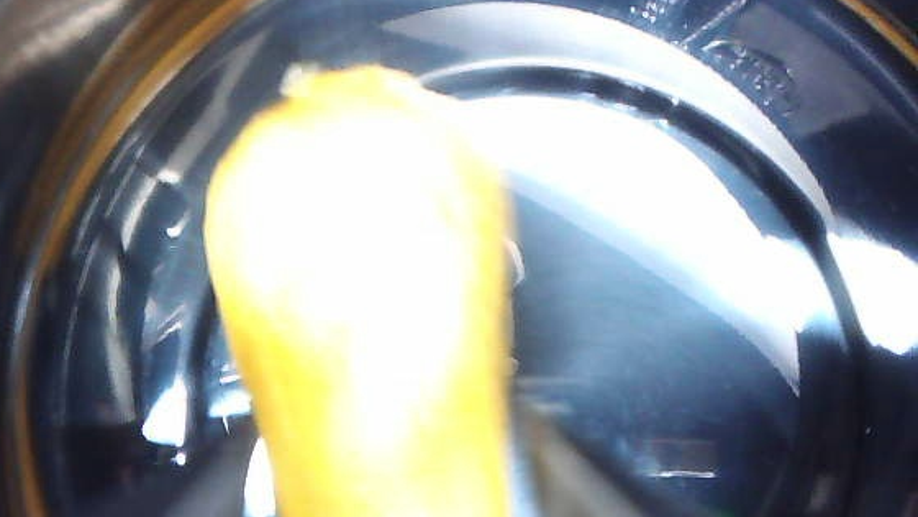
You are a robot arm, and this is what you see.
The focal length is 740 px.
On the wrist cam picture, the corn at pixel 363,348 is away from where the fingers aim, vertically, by 27 mm up.
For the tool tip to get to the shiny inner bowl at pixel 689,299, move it 60 mm right, 11 mm up and 30 mm forward.
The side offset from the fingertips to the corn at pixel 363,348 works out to 6 mm left.
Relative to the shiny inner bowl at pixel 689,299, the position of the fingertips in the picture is lower.
